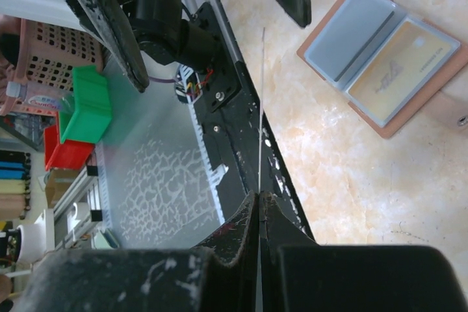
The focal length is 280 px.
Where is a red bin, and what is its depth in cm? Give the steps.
Position in the image: (66, 155)
Edges: (45, 147), (94, 146)
Size in pixels = √((94 - 45)² + (147 - 146)²) = 49 px
True size ≈ 13.3 cm
Distance = focal length · true size / size in pixels = 280 · 13.3 / 49 = 76.0 cm
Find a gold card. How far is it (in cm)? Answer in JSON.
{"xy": [418, 49], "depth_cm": 25.8}
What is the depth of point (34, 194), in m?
4.029
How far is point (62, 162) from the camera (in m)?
0.714
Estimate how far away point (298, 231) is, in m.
0.092
